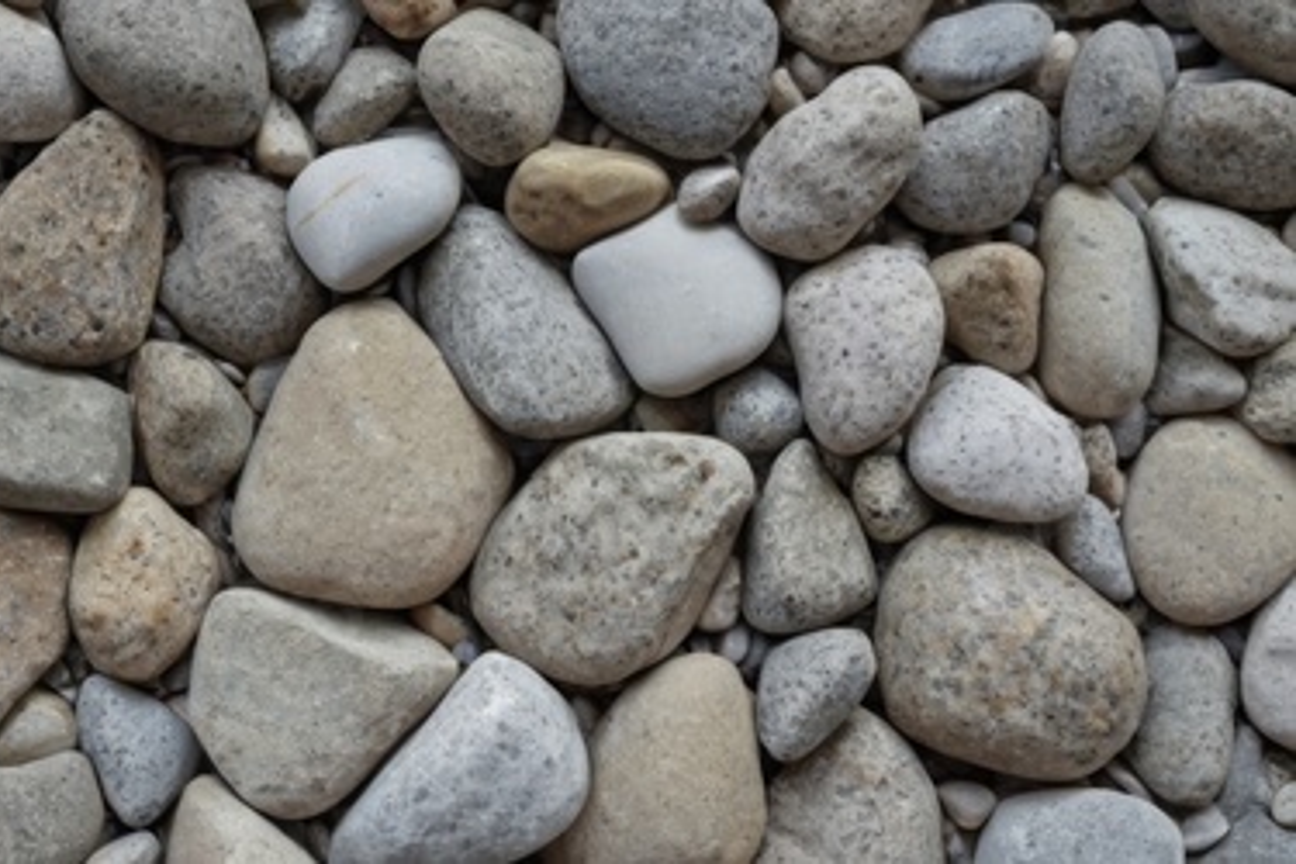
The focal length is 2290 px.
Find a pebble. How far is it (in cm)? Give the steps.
Pixel: (368, 468)
Opposite edges: (347, 603), (395, 305)
Span in the image = √((395 - 347)² + (603 - 305)²) = 302 px
Real span ≈ 6.2 cm
Distance = focal length × real span / span in the image = 2290 × 6.2 / 302 = 47.0 cm
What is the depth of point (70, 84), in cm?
47.3
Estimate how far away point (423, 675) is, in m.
0.468
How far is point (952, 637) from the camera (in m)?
0.462
